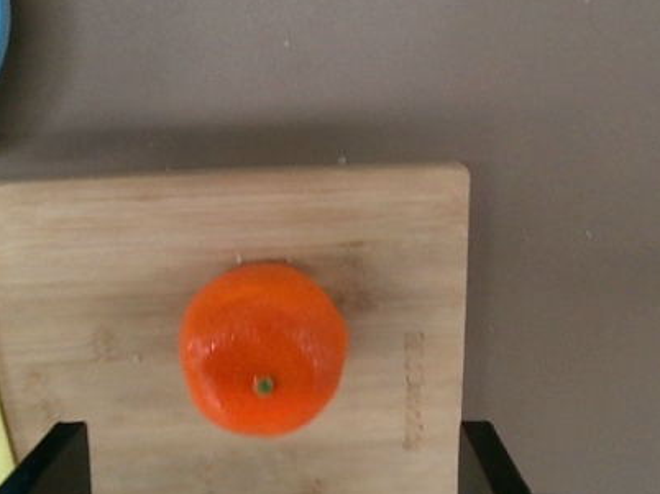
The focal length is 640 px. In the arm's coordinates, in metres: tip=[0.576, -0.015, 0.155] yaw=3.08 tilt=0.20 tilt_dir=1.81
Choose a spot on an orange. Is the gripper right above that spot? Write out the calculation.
Orange: at (263, 348)
Spot straight below the gripper: (275, 244)
Gap right in the image ≈ -0.005 m
Gap up in the image ≈ -0.025 m
Image right, in the arm's axes = (cos(yaw), sin(yaw)) = (cos(3.08), sin(3.08)) = (-0.998, 0.062)
Image up, in the arm's axes = (-sin(yaw), cos(yaw)) = (-0.062, -0.998)
Move = gap right * image right + gap up * image up = -0.005 * (-0.998, 0.062) + (-0.025) * (-0.062, -0.998) = (0.007, 0.025) m
Target = tip + move = (0.576, -0.015) + (0.007, 0.025) = (0.583, 0.010) m
Distance to move = sqrt(0.007^2 + 0.025^2) = 0.026 m
Lined up (within 0.02 m)? 0.026 >= 0.02, so no
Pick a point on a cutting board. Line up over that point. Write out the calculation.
Cutting board: at (393, 286)
Spot straight below the gripper: (275, 244)
Gap right in the image ≈ 0.058 m
Gap up in the image ≈ -0.025 m
Image right, in the arm's axes = (cos(yaw), sin(yaw)) = (cos(3.08), sin(3.08)) = (-0.998, 0.062)
Image up, in the arm's axes = (-sin(yaw), cos(yaw)) = (-0.062, -0.998)
Move = gap right * image right + gap up * image up = 0.058 * (-0.998, 0.062) + (-0.025) * (-0.062, -0.998) = (-0.056, 0.029) m
Target = tip + move = (0.576, -0.015) + (-0.056, 0.029) = (0.520, 0.014) m
Distance to move = sqrt((-0.056)^2 + 0.029^2) = 0.063 m
Lined up before the move (within 0.02 m)? 0.063 >= 0.02, so no
